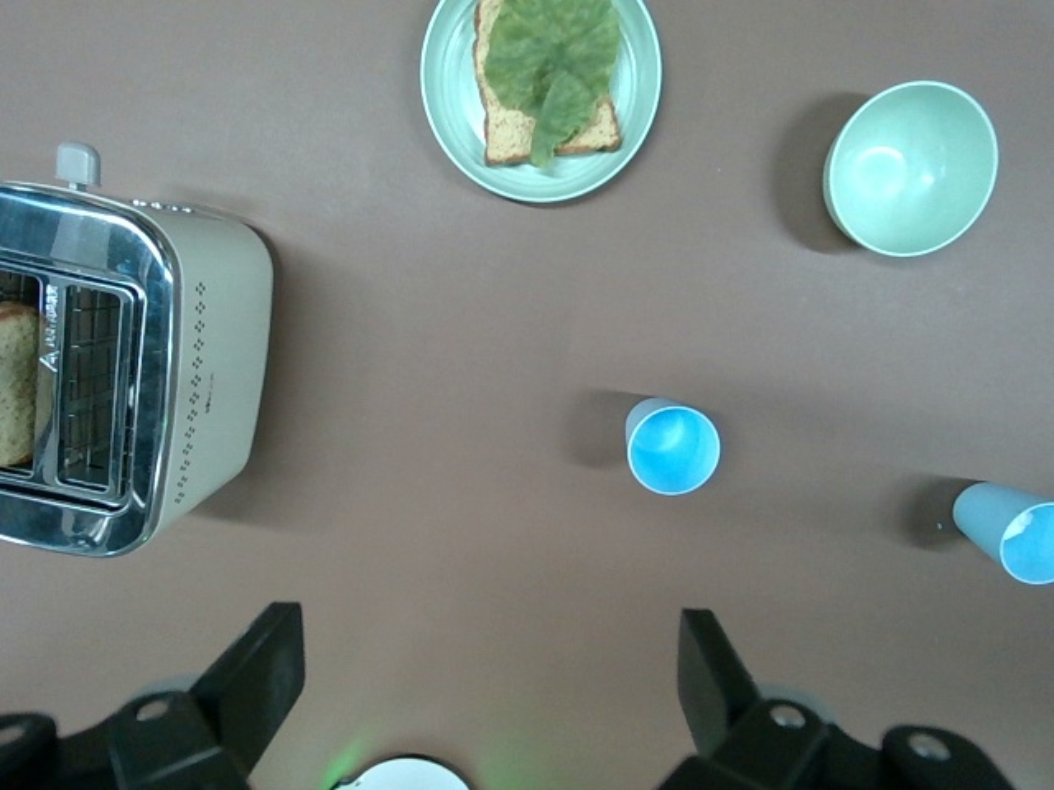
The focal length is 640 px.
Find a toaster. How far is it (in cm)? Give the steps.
Position in the image: (149, 292)
Endpoints: (136, 199), (136, 547)
Size in pixels = 547 - 199 = 348 px
True size ~ 24.6 cm
Distance = focal length * true size / size in pixels = 640 * 24.6 / 348 = 45.2 cm
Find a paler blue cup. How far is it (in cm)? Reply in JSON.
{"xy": [1008, 522], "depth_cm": 55.1}
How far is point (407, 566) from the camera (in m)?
0.65
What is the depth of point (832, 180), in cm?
52.2
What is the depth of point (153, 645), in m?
0.67
